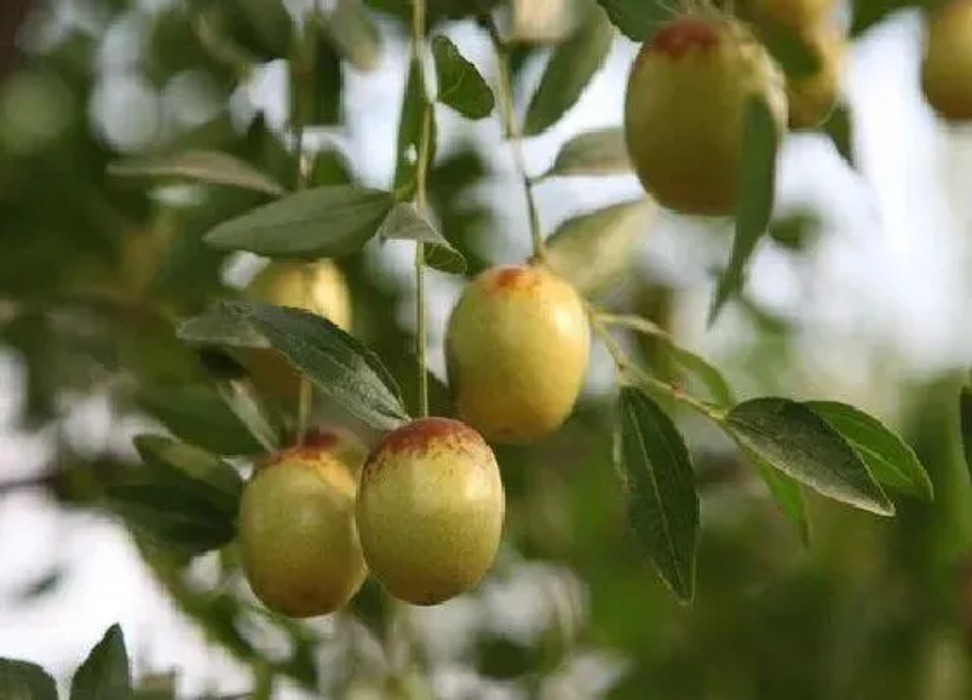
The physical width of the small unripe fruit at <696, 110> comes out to 3 cm.
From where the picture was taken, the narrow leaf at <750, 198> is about 41 cm away.
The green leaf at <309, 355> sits 44 cm from the camera.
